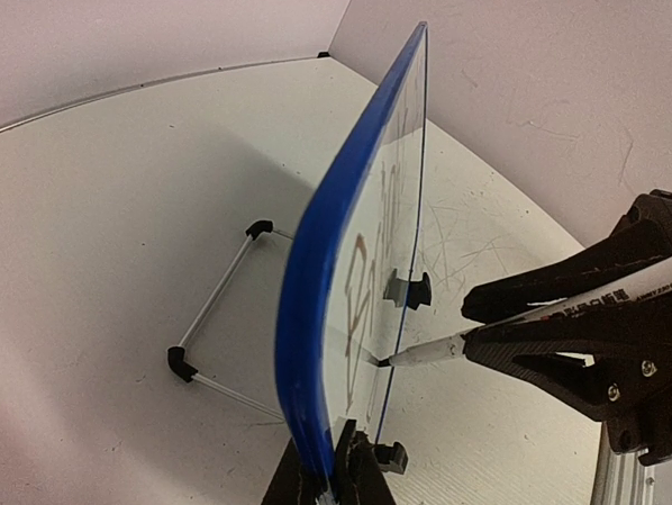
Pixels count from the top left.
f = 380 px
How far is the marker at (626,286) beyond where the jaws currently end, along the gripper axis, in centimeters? 2.1cm.
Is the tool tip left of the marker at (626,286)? yep
